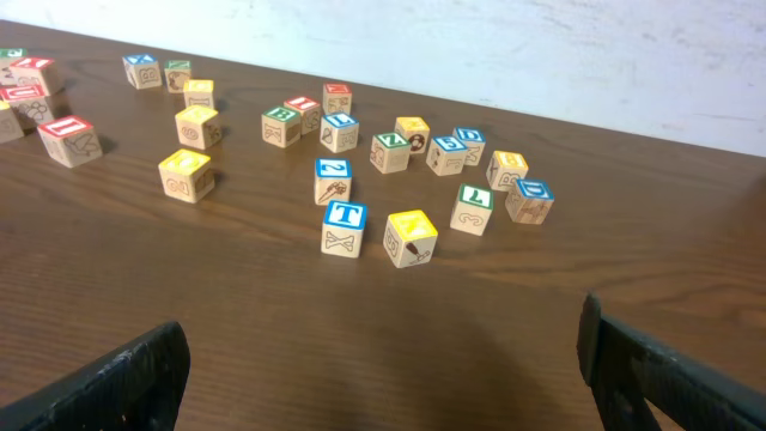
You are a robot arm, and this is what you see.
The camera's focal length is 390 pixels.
> Suppose the blue-lettered wooden cube @ (333, 168) were carried across to the other side of the gripper. Would the gripper then be to the left of it, as the camera sees it? Answer in JSON.
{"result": "yes"}
> In the camera view, which side of the blue-lettered wooden cube @ (333, 168), left or right, faces away from the gripper? Answer in JSON.
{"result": "left"}
